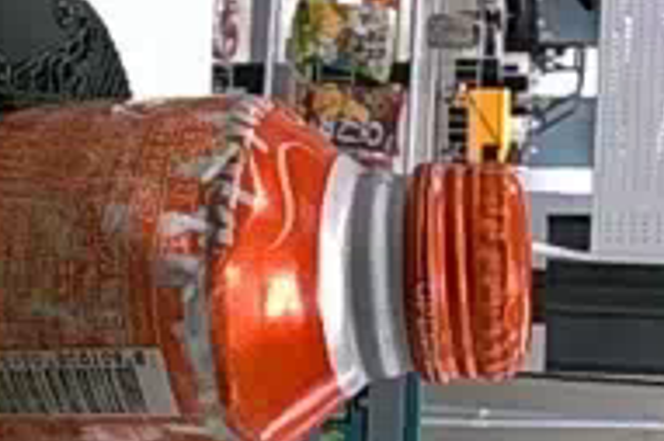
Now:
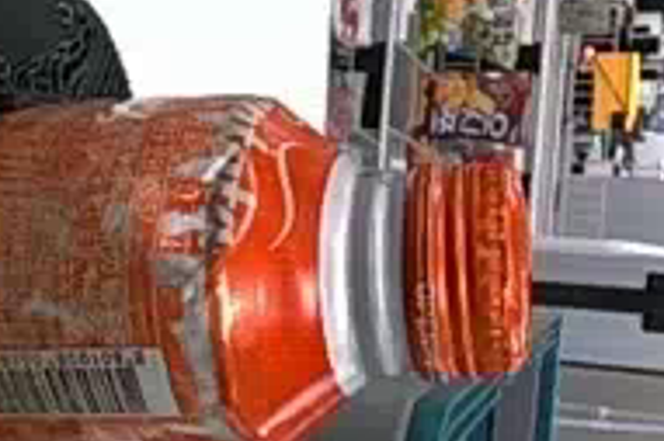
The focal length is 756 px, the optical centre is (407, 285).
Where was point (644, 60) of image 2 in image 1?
[515, 97]
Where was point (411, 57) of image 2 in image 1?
[290, 68]
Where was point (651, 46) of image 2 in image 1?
[521, 85]
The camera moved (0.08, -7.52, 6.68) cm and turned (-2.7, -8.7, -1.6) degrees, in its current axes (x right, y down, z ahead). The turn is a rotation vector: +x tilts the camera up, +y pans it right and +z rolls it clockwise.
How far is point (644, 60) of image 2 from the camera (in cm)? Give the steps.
In image 1: (515, 97)
Lens distortion: small
Without the rotation = (515, 97) rotated by (2.7, 8.7, 1.6) degrees = (644, 56)
Parallax in y = 56 - 60 = -4 px, too small to triangulate
Estimated depth: about 784.6 cm
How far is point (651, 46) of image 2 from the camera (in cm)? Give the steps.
In image 1: (521, 85)
Lens distortion: small
Without the rotation = (521, 85) rotated by (2.7, 8.7, 1.6) degrees = (651, 43)
Parallax in y = 43 - 46 = -3 px, too small to triangulate
Estimated depth: about 788.3 cm
